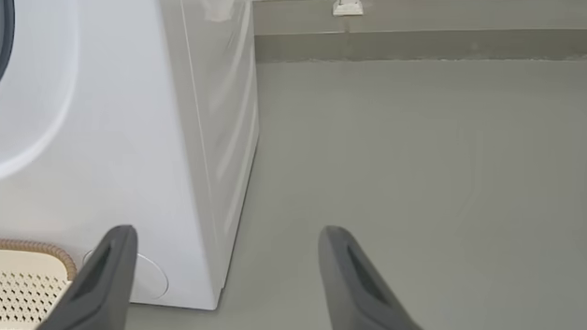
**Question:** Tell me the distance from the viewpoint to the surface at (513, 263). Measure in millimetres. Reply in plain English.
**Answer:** Depth: 631mm.

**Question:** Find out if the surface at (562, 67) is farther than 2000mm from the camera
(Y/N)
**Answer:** N.

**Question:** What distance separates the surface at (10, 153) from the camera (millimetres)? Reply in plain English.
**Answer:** That's 431mm.

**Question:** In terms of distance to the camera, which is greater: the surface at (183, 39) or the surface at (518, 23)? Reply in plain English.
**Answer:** The farther one is the surface at (518, 23).

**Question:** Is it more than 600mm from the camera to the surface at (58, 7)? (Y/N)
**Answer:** N.

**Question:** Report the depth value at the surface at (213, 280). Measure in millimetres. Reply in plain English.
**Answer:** I'd estimate 522mm.

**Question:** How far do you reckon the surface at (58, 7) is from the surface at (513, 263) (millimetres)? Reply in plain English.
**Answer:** My estimate is 597mm.

